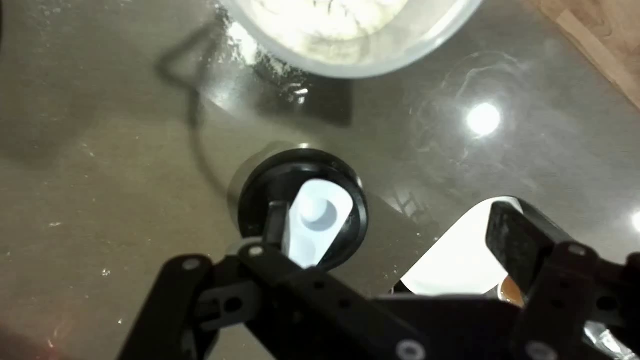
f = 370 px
The surface at (229, 101) lies at a distance from the surface at (609, 167) of about 28 cm.
In the comparison between the surface at (553, 330) and the surface at (599, 198), the closer to the camera is the surface at (553, 330).
The direct distance between the surface at (553, 330) and the surface at (465, 203) works out to 22 cm.
In camera coordinates, the surface at (185, 165) has a depth of 26 cm.
Seen from the camera, the surface at (465, 203) lies further off than the surface at (255, 306) by about 16 cm.
The distance of the surface at (255, 306) from the surface at (599, 198) is about 29 cm.
